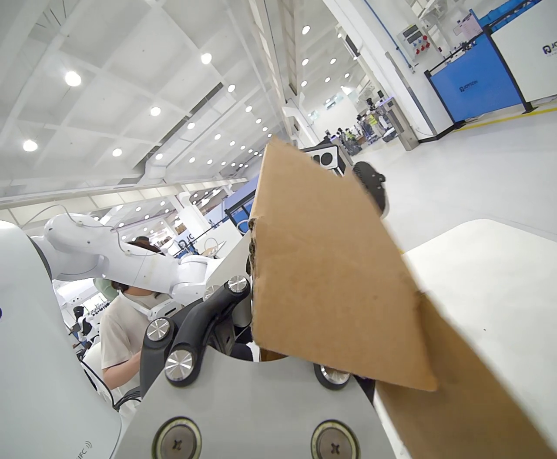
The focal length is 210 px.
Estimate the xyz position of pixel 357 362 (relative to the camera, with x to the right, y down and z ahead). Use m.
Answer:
(0.029, 0.041, 0.061)

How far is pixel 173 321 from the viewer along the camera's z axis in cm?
7.9

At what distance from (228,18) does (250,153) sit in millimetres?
2796

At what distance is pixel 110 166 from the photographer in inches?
172.58

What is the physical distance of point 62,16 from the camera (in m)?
1.977

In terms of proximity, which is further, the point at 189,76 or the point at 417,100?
the point at 189,76

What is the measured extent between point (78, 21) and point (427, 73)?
460.2 centimetres

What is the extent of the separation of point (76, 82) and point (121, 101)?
0.724 m

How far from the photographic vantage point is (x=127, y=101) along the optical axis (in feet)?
11.251

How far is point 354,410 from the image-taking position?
5.0 cm

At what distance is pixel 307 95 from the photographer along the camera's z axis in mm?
5144

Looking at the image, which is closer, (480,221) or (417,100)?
(480,221)

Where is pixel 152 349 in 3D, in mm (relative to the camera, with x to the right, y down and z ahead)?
(-36, 41, 68)

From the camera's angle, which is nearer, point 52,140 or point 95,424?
point 95,424

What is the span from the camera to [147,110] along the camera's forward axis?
3.827 metres

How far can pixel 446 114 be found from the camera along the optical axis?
9.653ft

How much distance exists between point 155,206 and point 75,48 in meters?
3.469
